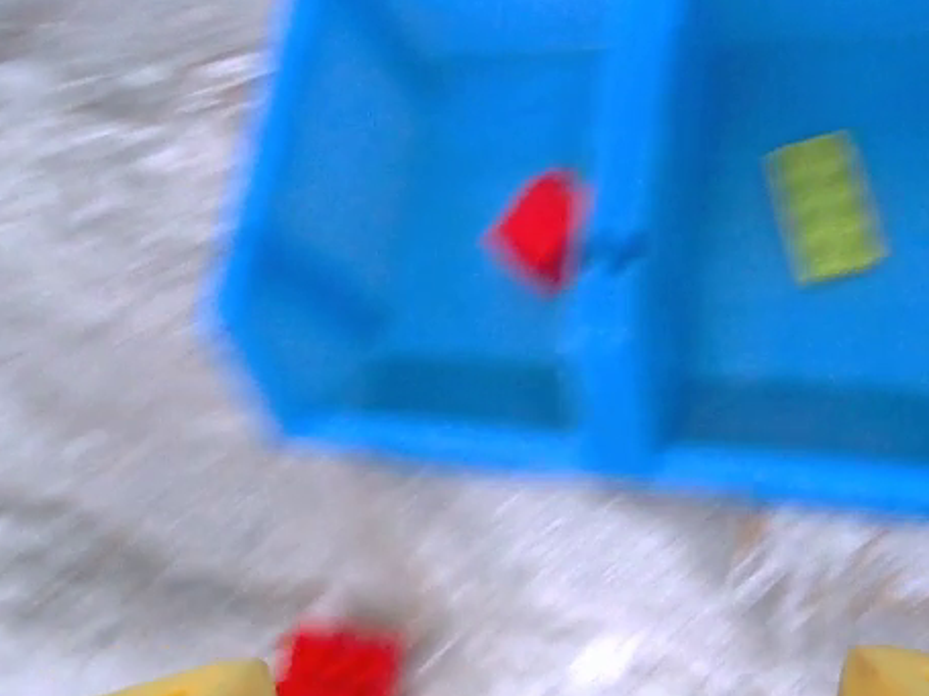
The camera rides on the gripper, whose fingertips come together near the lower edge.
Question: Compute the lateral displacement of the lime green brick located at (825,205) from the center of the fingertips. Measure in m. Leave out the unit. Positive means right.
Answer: +0.119

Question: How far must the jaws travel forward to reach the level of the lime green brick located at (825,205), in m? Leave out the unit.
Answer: 0.273

